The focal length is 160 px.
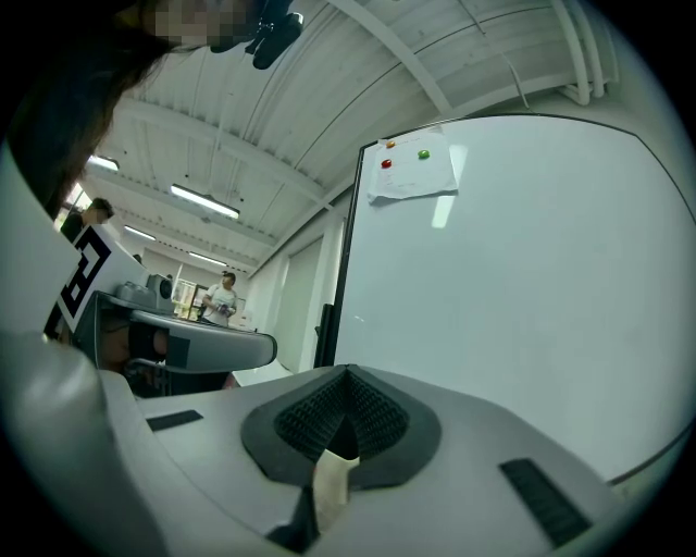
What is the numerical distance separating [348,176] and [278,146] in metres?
0.89

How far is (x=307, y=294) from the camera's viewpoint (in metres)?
2.53

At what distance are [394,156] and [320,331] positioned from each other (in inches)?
19.47

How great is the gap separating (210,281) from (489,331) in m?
7.11

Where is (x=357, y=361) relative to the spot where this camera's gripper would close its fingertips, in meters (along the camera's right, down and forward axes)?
(0.023, 0.084, 0.157)

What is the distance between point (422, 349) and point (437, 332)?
0.110 ft

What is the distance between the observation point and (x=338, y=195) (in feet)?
6.73

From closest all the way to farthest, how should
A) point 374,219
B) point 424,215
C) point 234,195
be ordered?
point 424,215 < point 374,219 < point 234,195

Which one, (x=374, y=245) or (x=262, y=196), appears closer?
(x=374, y=245)

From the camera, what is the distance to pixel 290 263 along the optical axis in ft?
10.86

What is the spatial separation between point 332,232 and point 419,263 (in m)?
1.89

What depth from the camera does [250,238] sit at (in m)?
3.17

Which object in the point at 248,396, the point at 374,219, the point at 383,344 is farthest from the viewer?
the point at 374,219

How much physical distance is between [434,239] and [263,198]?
2816 mm

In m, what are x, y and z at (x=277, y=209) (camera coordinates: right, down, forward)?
(-1.189, -1.217, 2.540)

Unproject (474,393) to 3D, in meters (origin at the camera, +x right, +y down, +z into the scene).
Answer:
(0.167, 0.148, 0.160)

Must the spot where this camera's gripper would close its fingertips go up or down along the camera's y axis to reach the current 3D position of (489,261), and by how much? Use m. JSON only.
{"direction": "up", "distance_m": 0.083}

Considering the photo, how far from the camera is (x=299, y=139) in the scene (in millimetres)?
1424

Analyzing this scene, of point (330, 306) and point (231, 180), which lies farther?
point (231, 180)

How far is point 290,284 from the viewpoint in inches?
120.02

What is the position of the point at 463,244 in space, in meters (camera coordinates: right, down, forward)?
(0.187, -0.060, 0.232)

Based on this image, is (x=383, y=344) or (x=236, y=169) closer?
(x=383, y=344)

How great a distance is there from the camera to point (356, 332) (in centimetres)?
28.4

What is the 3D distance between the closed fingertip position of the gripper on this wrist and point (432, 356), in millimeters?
170

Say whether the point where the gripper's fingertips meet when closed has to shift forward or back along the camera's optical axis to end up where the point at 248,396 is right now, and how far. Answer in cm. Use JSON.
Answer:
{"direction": "back", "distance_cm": 4.4}

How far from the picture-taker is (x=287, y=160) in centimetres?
168.2

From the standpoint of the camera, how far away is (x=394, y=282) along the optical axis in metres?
0.28
